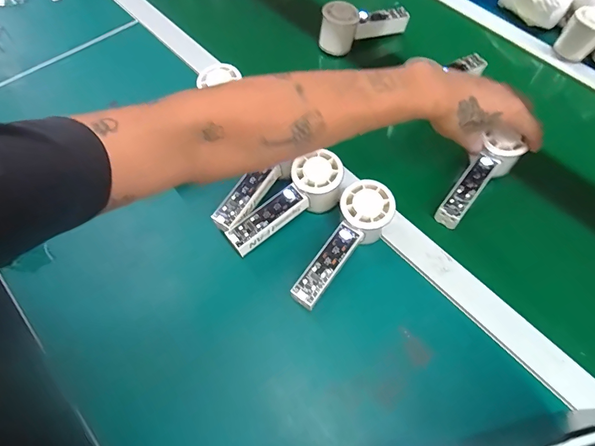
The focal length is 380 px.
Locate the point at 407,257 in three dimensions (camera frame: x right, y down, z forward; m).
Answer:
(0.128, 0.040, 0.439)

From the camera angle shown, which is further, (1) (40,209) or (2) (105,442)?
(2) (105,442)

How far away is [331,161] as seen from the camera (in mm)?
425

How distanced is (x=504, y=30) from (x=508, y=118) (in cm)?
41.0

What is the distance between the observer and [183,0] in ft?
3.967

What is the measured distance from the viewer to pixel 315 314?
47.8 centimetres

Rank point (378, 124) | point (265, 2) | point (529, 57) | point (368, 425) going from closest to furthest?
point (378, 124)
point (368, 425)
point (529, 57)
point (265, 2)

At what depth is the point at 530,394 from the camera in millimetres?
339

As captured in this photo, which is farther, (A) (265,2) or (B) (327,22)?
(A) (265,2)

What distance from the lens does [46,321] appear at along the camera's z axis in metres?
0.431

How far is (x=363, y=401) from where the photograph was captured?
1.391 ft

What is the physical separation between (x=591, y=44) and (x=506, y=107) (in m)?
0.370

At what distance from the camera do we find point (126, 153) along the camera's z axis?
24.1cm

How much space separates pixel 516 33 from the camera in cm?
66.8

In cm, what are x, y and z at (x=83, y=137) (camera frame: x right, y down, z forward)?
(-12.7, -5.1, 22.7)

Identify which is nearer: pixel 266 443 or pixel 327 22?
pixel 266 443

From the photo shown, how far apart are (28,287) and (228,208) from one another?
23.9cm

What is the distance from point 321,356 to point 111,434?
10.09 inches

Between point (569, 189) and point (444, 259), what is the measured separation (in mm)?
301

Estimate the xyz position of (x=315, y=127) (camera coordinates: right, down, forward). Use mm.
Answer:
(16, -81, 320)

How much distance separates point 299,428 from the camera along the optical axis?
43.3 centimetres

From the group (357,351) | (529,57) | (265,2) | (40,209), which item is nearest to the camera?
(40,209)

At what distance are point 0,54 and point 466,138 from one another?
2.240 feet
